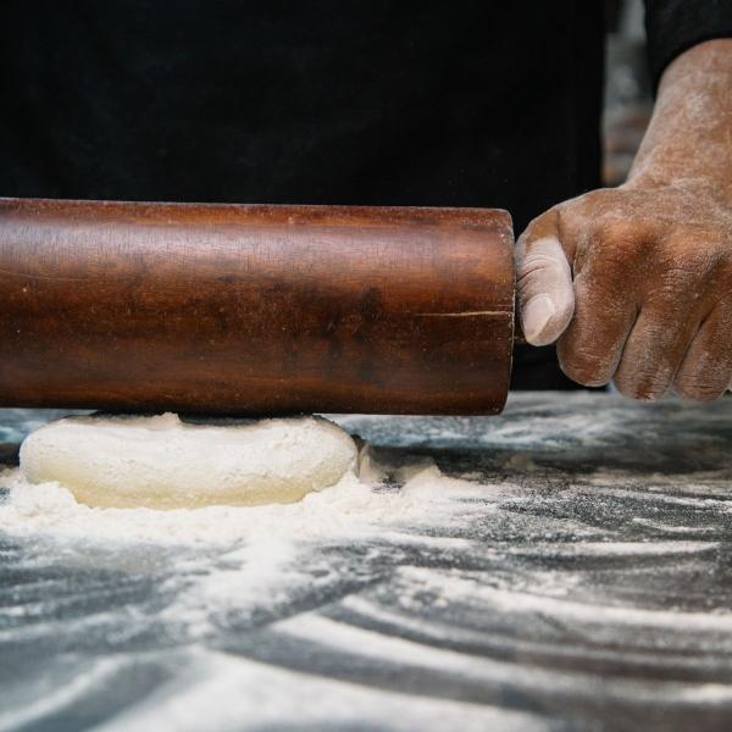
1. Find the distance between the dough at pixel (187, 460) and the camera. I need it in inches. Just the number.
21.0
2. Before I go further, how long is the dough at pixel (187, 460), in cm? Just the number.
13.5
